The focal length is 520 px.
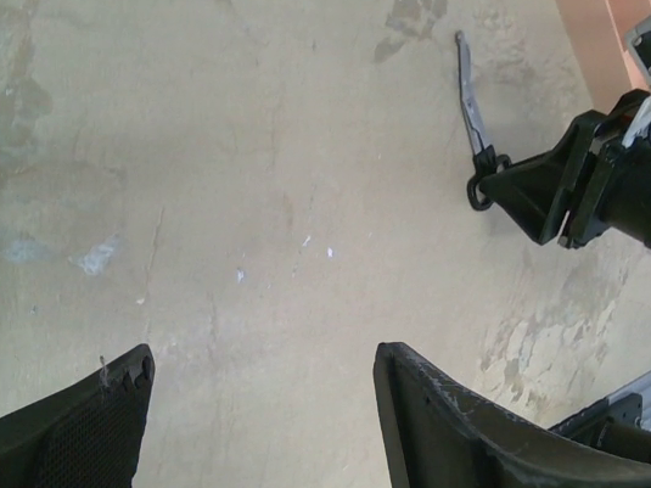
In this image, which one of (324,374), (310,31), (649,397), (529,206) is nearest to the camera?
(310,31)

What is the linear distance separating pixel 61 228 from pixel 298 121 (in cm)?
16.0

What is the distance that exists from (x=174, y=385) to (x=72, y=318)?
73 mm

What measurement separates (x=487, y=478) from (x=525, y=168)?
1.176 feet

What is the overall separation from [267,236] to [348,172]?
0.260ft

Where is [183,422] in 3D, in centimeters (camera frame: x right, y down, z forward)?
(-8.7, 10.8, 30.9)

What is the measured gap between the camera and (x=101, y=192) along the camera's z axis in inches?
10.67

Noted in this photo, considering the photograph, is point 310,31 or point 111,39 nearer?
point 111,39

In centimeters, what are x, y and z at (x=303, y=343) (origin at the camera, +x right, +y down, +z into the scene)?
(-1.6, 6.9, 36.0)

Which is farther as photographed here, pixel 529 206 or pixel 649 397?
pixel 649 397

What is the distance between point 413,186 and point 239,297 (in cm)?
16.9

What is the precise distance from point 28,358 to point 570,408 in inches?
22.19

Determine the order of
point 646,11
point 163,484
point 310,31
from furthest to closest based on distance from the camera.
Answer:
point 646,11 → point 310,31 → point 163,484

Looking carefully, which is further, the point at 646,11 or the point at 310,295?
the point at 646,11

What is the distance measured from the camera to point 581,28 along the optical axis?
0.52m

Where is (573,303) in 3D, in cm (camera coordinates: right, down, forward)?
(27.1, 6.6, 58.0)

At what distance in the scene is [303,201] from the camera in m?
0.35

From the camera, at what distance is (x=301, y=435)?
1.197 feet

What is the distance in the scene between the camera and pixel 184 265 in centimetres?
30.2

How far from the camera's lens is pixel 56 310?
261mm

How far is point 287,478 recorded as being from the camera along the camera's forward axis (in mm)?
360

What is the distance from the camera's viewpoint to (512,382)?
0.52 meters

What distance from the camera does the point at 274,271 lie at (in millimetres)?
340
